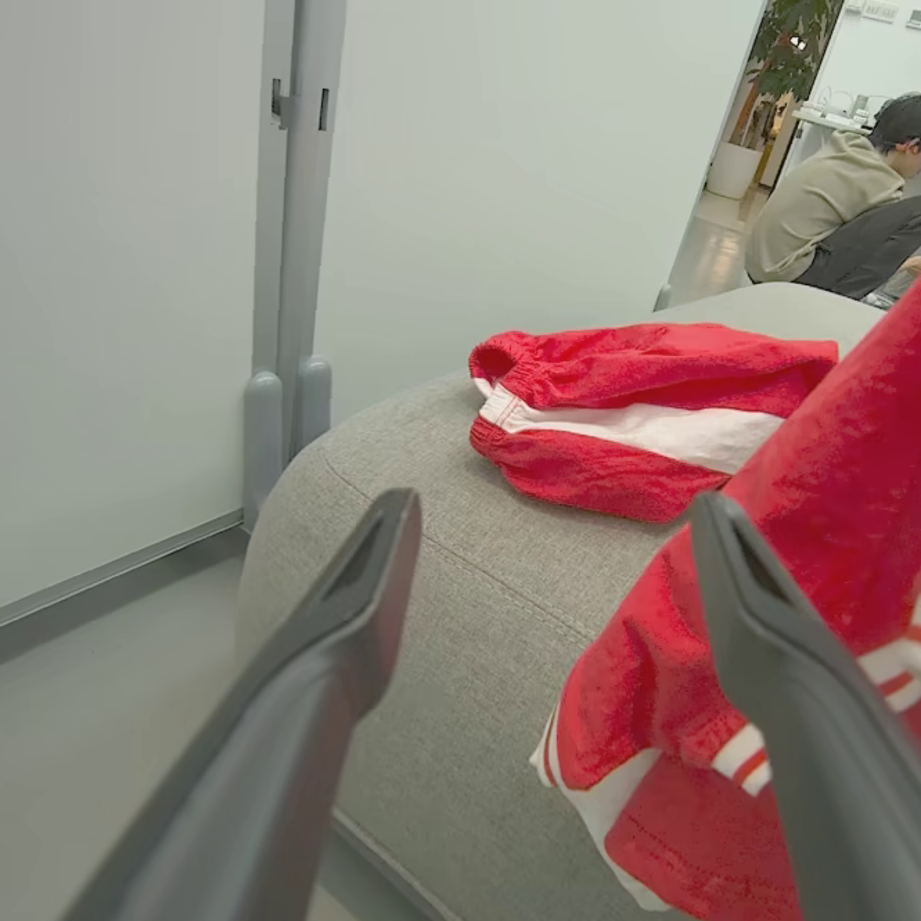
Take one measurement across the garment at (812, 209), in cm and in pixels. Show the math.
True size ~ 23.1 cm
Edge pixels: (785, 174), (830, 232)
Size in pixels = sqrt((830 - 785)**2 + (232 - 174)**2) = 73 px
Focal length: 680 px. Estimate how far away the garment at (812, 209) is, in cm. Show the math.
Distance from the camera = focal length * true size / size in pixels = 680 * 23.1 / 73 = 215.2 cm
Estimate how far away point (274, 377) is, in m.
0.67
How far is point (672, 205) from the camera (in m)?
1.28
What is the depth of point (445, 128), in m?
0.71
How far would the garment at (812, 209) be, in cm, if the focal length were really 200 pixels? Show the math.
Distance from the camera = focal length * true size / size in pixels = 200 * 23.1 / 73 = 63.3 cm
